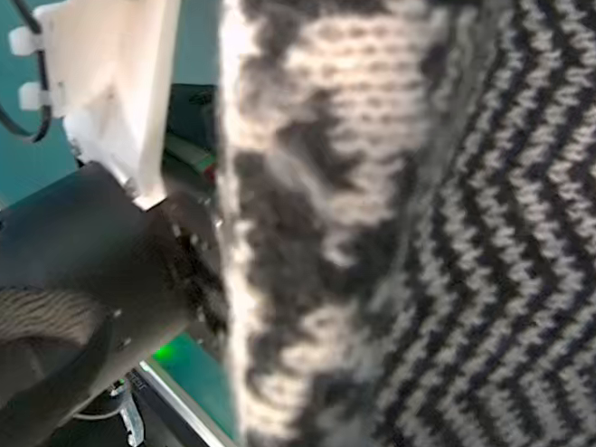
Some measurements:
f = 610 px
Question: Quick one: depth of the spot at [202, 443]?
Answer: 386 mm.

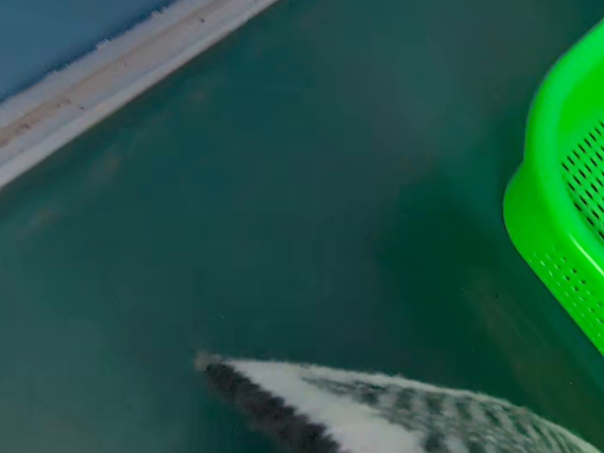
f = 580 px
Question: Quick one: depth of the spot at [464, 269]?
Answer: 325 mm.

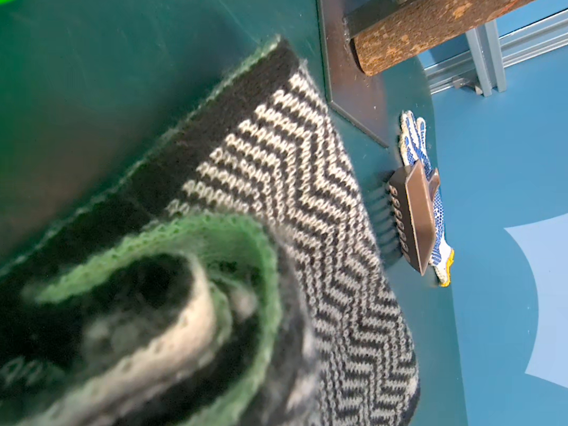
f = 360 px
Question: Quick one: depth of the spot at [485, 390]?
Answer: 606 mm.

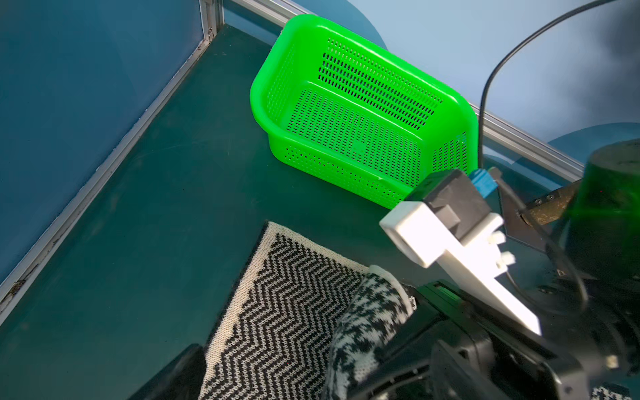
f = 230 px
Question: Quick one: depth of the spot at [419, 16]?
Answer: 403 mm.

